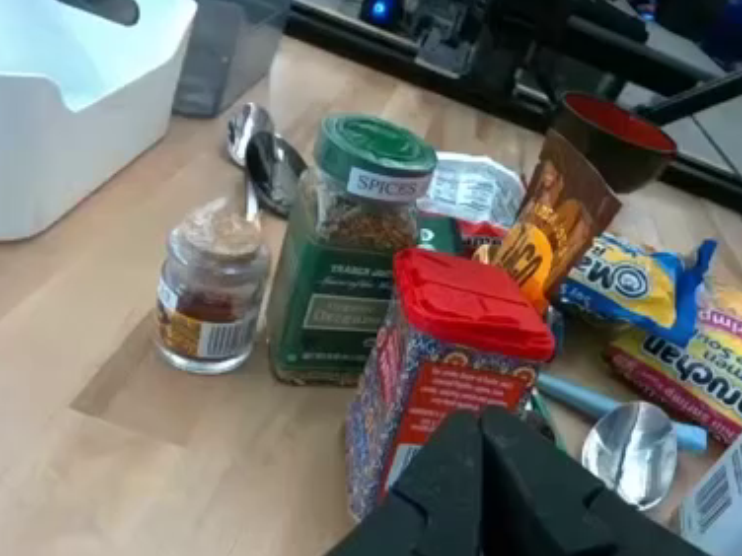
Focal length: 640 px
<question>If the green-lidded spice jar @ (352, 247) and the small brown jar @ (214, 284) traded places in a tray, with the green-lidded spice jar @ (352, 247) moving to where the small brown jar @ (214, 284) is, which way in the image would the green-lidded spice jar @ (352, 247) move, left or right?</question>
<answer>left</answer>
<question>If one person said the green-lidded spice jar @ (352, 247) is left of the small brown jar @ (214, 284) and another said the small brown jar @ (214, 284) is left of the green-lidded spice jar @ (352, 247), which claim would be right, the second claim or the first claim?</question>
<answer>the second claim</answer>
